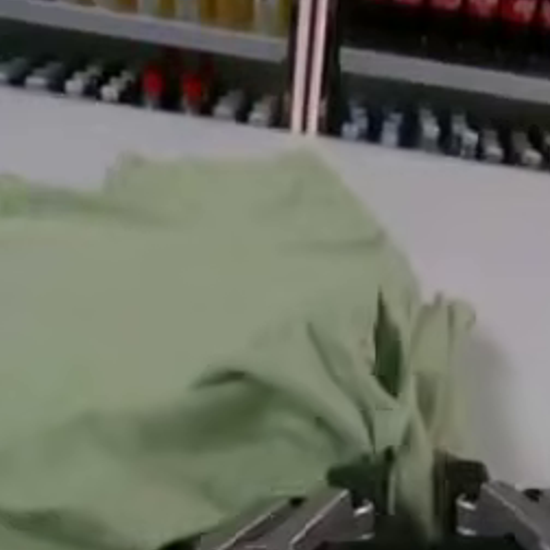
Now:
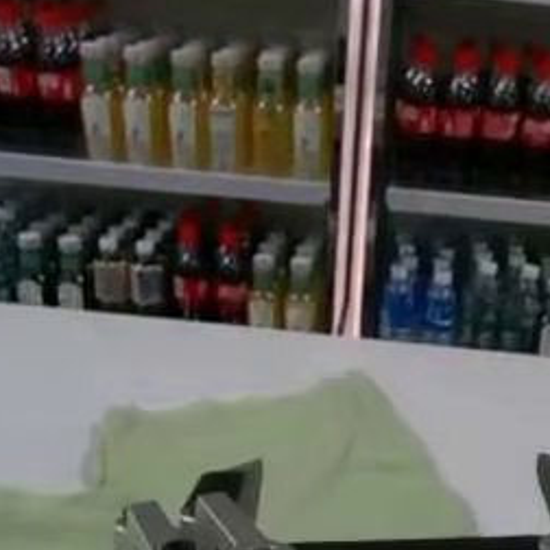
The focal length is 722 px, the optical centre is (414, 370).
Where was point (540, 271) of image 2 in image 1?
[479, 138]
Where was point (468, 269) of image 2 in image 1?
[413, 132]
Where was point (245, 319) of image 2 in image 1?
hidden
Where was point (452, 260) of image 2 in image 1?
[400, 124]
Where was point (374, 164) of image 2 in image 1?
[329, 23]
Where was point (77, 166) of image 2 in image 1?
[41, 6]
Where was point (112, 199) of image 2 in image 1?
[75, 46]
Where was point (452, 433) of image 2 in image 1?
[379, 196]
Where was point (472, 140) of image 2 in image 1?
[422, 7]
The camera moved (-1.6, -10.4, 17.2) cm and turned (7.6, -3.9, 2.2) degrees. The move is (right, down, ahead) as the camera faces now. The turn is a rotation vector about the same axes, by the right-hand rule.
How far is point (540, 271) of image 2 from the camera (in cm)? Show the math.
Match in image 1: (479, 138)
Lens distortion: small
Without the rotation = (479, 138) rotated by (-7.6, 3.9, -2.2) degrees = (519, 235)
Shift in y = 235 − 271 = -36 px
Pixels from centre = 235 − 370 = -135 px
Depth = (focal length × move down − pixels from centre × move ahead) ÷ shift = (722 × (-10.4) − (-135) × 17.2) ÷ (-36) = (-7508.8 − (-2322)) ÷ (-36) = -5186.8 ÷ (-36) = 144.1 cm
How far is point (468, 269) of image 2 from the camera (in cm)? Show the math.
Match in image 1: (413, 132)
Lens distortion: small
Without the rotation = (413, 132) rotated by (-7.6, 3.9, -2.2) degrees = (454, 233)
Shift in y = 233 − 269 = -36 px
Pixels from centre = 233 − 370 = -137 px
Depth = (focal length × move down − pixels from centre × move ahead) ÷ shift = (722 × (-10.4) − (-137) × 17.2) ÷ (-36) = (-7508.8 − (-2356.4)) ÷ (-36) = -5152.4 ÷ (-36) = 143.1 cm
